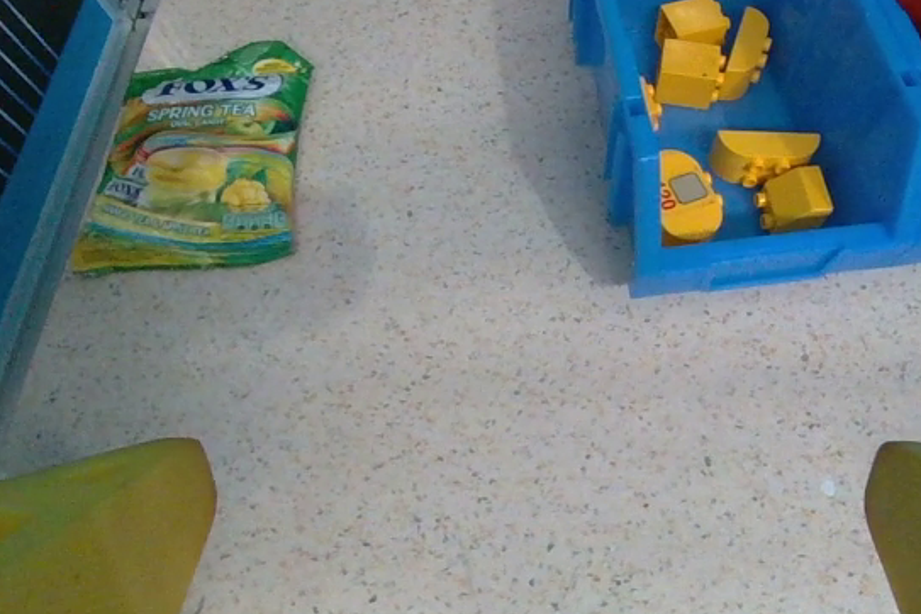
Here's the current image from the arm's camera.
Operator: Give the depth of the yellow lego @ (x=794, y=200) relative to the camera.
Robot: Relative to the camera, the yellow lego @ (x=794, y=200) sits at a depth of 0.396 meters.
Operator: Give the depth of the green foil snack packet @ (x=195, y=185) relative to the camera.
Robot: Relative to the camera, the green foil snack packet @ (x=195, y=185) sits at a depth of 0.414 meters.
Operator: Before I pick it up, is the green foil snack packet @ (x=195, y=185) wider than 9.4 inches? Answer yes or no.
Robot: No
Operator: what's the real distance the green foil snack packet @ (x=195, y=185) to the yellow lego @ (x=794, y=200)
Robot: From the green foil snack packet @ (x=195, y=185) to the yellow lego @ (x=794, y=200) it is 0.370 meters.
